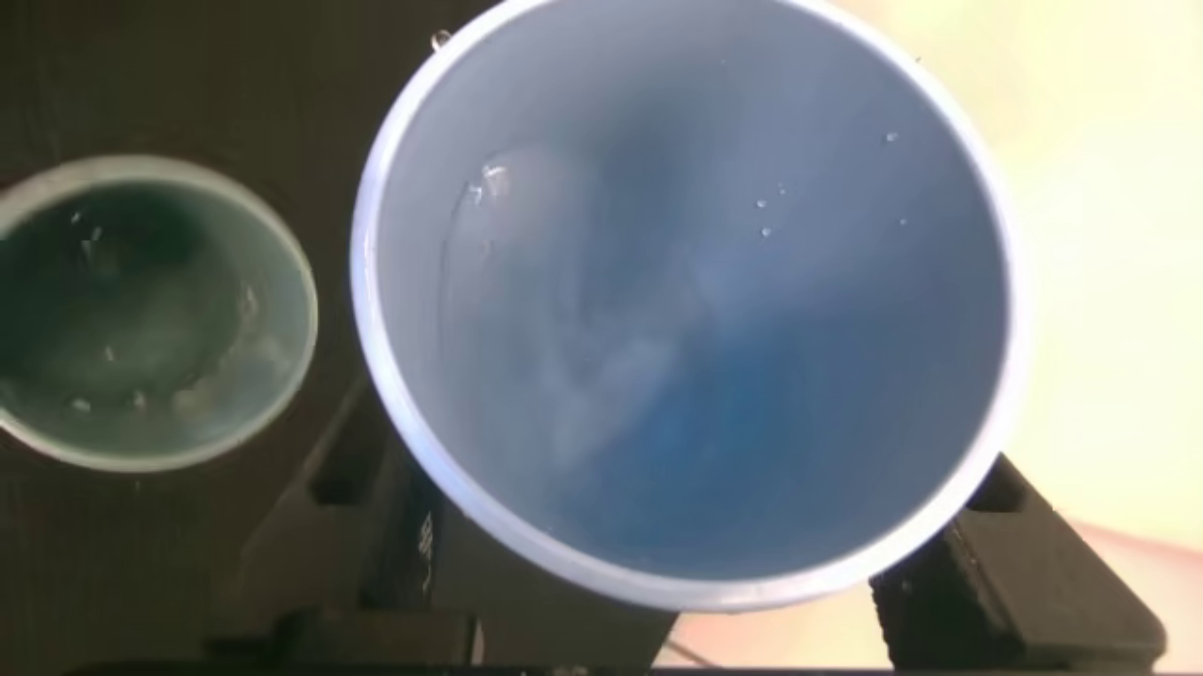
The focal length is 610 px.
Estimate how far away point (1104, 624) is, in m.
0.06
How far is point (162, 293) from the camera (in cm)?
21.7
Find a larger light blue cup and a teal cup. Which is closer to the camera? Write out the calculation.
Larger light blue cup: at (696, 282), depth ≈ 13.1 cm
Teal cup: at (153, 308), depth ≈ 21.6 cm
Comparison: 13.1 < 21.6
Closer to the camera: larger light blue cup
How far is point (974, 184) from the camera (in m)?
0.08
